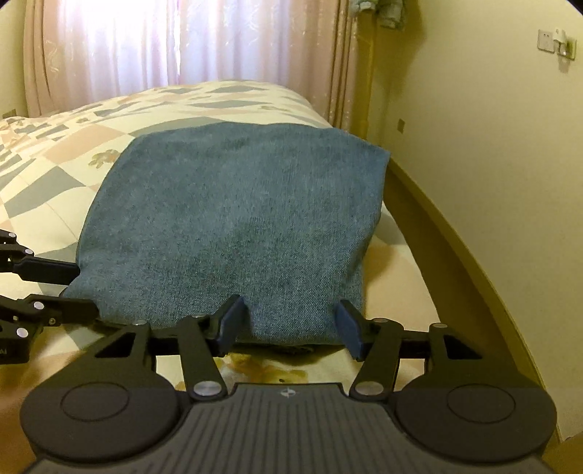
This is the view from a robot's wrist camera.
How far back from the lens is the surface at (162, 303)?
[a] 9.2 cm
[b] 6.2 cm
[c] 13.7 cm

[c] 13.7 cm

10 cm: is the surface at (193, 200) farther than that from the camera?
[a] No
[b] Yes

[b] Yes

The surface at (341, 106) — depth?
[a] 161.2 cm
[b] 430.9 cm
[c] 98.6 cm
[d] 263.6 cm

[a] 161.2 cm

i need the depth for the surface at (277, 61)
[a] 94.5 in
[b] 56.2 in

[b] 56.2 in

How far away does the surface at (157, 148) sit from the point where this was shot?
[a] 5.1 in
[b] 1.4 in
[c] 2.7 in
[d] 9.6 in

[d] 9.6 in

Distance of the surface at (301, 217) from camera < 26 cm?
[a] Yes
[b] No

[a] Yes

